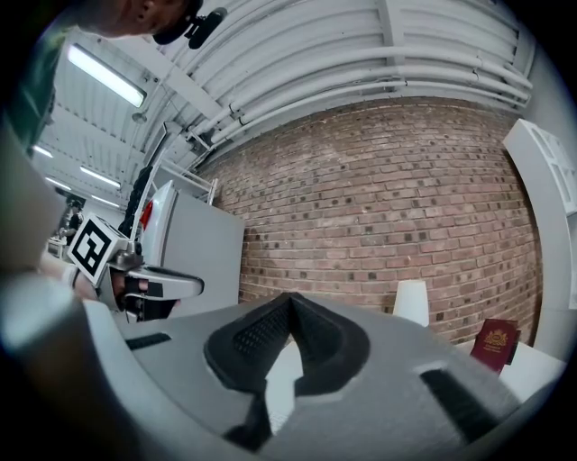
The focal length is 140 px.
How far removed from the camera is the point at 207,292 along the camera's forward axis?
0.614m

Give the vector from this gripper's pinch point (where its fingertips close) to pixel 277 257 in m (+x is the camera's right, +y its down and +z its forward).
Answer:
(-0.077, 0.147, 0.734)

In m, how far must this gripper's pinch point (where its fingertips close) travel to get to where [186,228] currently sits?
0.660

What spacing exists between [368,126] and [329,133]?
0.301 m

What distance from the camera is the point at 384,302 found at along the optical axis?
20.50 inches

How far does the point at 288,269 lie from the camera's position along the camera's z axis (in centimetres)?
78.4

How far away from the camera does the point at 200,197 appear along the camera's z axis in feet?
4.397

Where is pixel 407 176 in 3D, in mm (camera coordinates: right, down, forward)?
(661, -276, 608)

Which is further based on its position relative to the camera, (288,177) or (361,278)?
(288,177)

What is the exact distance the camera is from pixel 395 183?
2.079 feet

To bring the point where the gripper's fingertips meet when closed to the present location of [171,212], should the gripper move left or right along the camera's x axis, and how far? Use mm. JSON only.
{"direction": "left", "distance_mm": 518}

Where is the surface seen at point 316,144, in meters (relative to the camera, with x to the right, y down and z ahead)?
(0.202, -0.623, 0.945)

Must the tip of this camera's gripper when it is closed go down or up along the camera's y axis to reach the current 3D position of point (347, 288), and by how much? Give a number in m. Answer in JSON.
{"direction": "down", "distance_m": 0.265}

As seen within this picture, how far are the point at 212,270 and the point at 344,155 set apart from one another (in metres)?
1.080

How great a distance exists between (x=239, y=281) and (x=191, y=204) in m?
0.626

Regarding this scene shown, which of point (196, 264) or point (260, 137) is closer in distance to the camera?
point (196, 264)

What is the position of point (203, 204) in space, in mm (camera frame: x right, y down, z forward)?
(-463, -109, 645)

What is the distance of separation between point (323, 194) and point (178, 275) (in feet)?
2.612

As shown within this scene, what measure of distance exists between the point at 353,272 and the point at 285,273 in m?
0.388

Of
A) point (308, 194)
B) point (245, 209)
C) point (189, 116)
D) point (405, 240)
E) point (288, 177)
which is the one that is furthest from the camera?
point (189, 116)

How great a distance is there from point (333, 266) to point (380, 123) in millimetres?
1062

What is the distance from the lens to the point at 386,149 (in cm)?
69.6

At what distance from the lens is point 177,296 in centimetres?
13.3

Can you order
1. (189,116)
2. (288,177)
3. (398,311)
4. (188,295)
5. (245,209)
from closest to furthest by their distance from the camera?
(188,295), (398,311), (288,177), (245,209), (189,116)

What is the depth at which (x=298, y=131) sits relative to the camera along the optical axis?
1.078 m

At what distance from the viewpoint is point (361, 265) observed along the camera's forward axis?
0.620m

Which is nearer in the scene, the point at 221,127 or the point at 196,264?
the point at 196,264
